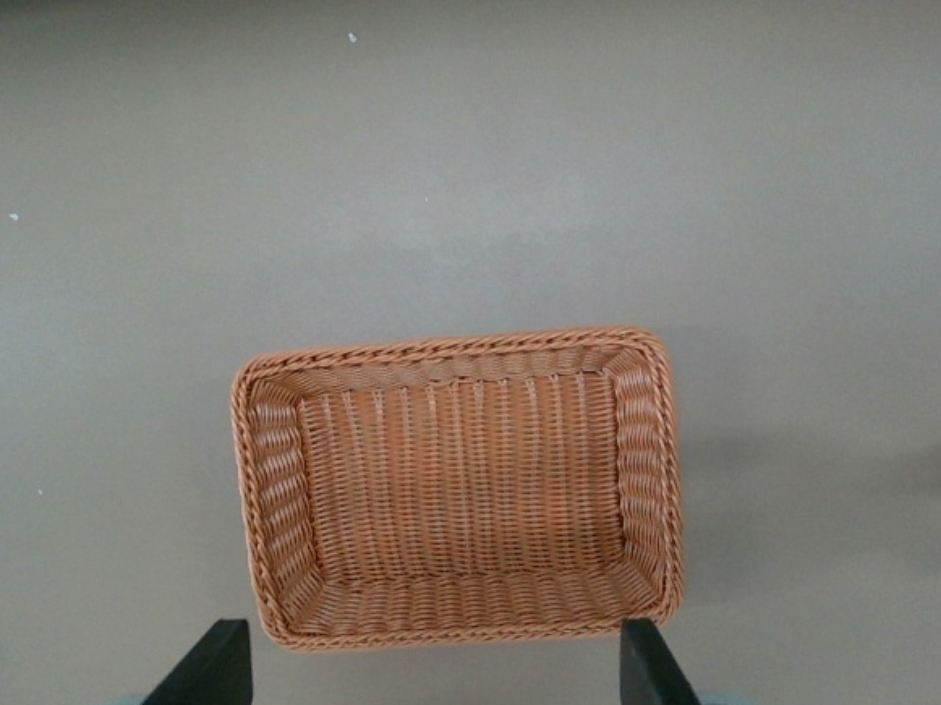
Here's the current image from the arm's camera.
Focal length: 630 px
the brown basket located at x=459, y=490 axial distance ahead of gripper: 38.0 cm
